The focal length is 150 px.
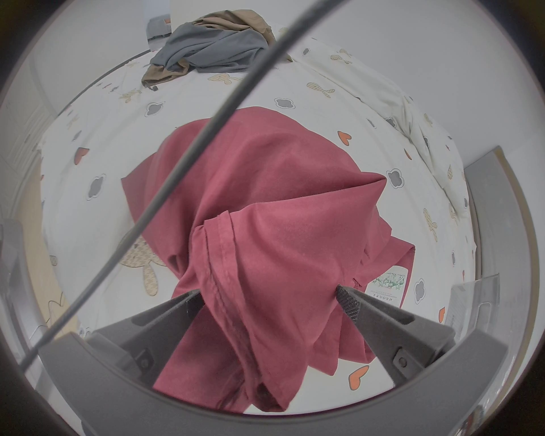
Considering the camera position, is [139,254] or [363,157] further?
[363,157]

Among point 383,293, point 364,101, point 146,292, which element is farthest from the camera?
point 364,101

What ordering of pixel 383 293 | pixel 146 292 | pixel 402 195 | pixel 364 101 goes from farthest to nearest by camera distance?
pixel 364 101 > pixel 402 195 > pixel 383 293 > pixel 146 292

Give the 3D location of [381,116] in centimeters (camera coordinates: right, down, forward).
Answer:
(36.5, -34.1, 36.0)

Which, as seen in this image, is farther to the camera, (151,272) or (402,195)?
(402,195)

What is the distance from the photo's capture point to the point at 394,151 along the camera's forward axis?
0.298 metres

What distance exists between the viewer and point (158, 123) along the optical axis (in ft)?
0.628

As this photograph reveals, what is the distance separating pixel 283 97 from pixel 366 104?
0.328 meters

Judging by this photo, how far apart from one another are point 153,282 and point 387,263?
27.3cm

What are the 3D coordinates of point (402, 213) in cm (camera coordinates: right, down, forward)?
(25.6, -1.1, 23.0)

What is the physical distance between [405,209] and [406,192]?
0.172ft

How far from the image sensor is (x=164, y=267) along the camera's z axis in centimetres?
13.3

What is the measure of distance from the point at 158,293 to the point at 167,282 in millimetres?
17

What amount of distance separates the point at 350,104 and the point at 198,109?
1.334 feet

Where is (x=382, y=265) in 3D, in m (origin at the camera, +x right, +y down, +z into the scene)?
(0.135, 0.057, 0.149)

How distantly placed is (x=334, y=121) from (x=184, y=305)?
0.386 meters

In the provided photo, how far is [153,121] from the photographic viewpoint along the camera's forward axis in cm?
19.2

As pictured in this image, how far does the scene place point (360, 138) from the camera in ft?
0.904

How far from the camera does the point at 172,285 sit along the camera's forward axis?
0.130 meters

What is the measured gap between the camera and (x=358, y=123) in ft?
0.980

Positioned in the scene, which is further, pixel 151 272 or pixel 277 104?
pixel 277 104

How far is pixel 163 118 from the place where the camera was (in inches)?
7.75

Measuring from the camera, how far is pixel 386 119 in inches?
14.14
